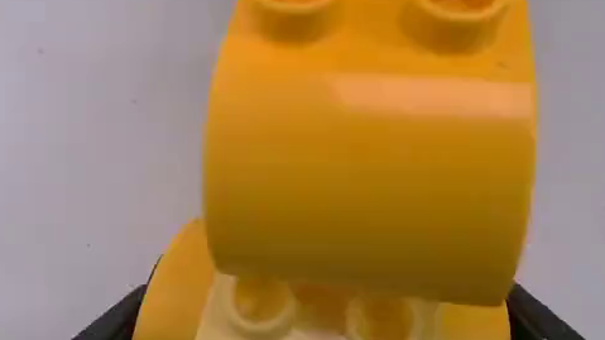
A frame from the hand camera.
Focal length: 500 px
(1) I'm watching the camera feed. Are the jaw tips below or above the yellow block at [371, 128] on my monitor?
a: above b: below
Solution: b: below
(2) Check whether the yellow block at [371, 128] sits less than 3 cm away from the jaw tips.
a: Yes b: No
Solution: b: No
